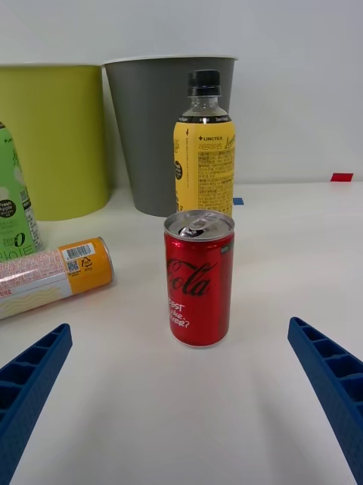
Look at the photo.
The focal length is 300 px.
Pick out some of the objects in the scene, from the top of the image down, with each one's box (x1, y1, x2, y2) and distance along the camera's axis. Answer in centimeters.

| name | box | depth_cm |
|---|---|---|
| gray bin | [105, 56, 235, 217] | 39.2 |
| yellow-green bin | [0, 64, 109, 221] | 41.5 |
| yellow bottle | [174, 70, 235, 216] | 27.4 |
| red tape piece | [330, 173, 353, 182] | 63.6 |
| blue tape piece | [233, 197, 244, 205] | 54.8 |
| red soda can | [164, 210, 234, 346] | 19.8 |
| orange and white can | [0, 237, 113, 319] | 27.8 |

